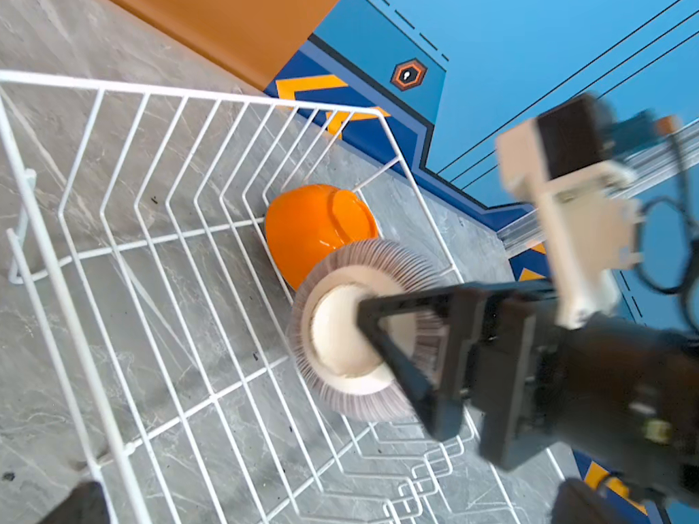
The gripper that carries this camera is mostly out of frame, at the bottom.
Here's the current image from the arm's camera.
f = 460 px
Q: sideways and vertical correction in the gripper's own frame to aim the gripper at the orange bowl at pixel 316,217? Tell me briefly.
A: The gripper should go 0.4 inches left and 2.7 inches down.
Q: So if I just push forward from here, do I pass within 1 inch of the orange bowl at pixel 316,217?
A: no
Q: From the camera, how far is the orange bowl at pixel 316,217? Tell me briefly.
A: Its depth is about 15.5 inches.
